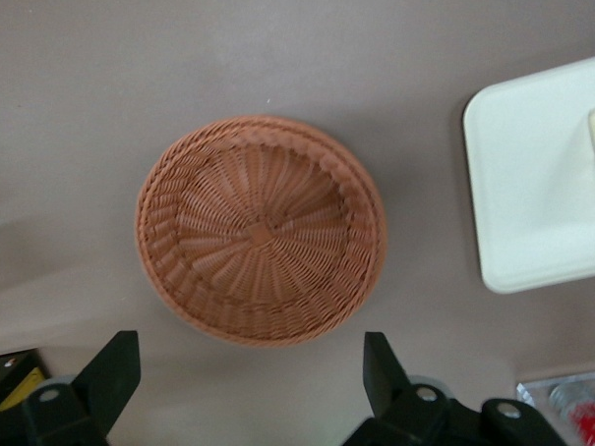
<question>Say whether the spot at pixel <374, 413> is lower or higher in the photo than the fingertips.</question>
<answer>Lower.</answer>
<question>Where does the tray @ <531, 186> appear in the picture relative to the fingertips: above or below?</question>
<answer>Above.</answer>
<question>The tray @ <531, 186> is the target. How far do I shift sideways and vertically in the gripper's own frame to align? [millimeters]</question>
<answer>318 mm right / 37 mm up.</answer>
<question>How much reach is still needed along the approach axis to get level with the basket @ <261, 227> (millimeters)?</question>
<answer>324 mm.</answer>
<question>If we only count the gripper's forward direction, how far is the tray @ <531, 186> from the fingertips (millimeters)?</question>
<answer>308 mm.</answer>
